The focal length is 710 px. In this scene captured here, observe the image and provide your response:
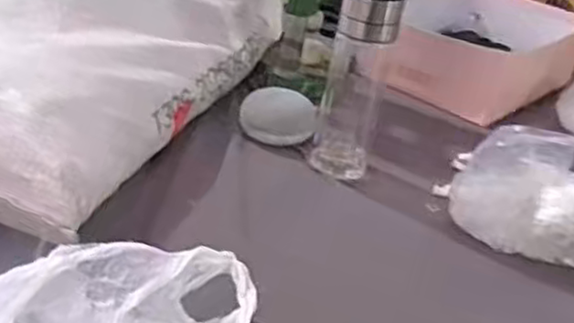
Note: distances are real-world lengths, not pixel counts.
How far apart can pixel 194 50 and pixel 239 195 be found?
186mm

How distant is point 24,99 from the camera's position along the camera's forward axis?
0.626 meters

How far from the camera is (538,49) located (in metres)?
1.112

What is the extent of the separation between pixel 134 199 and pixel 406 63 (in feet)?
1.684

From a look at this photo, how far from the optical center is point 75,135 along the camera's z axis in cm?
62.8

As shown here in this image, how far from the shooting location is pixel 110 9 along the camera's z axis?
0.827 metres

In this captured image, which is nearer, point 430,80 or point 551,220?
point 551,220

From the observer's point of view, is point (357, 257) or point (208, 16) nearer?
point (357, 257)

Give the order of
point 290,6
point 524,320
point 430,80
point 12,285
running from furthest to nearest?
point 430,80
point 290,6
point 524,320
point 12,285

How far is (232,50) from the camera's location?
0.939 meters

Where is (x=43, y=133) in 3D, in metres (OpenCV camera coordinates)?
(-0.212, -0.024, 0.602)

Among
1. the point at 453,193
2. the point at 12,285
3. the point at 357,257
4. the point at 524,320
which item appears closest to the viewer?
the point at 12,285

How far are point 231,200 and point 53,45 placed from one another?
253 mm

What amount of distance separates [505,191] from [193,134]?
0.351m

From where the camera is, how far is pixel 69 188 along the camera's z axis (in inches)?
23.85

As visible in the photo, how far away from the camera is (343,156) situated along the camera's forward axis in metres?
0.868

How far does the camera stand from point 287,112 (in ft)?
2.863

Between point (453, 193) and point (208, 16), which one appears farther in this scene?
point (208, 16)

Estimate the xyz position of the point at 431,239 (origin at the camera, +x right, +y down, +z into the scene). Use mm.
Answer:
(150, 81, 792)

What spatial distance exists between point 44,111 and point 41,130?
3.2 cm

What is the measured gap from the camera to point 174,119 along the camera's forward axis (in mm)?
811

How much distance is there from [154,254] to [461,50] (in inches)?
25.81

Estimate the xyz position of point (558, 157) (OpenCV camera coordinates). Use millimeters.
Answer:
(272, -5, 777)
